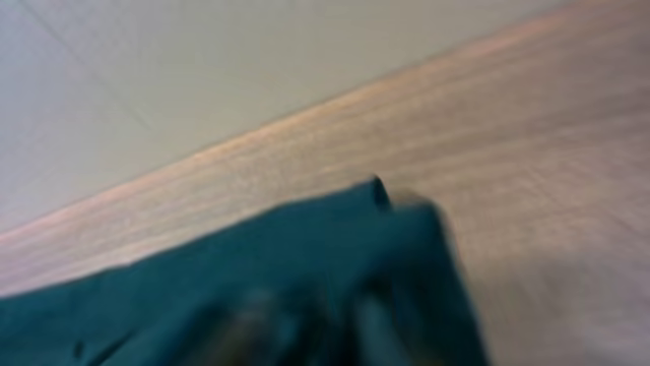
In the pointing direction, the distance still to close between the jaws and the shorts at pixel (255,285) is 2.9 inches.
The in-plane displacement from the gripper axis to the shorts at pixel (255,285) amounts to 1.5 inches left and 2.3 inches down.
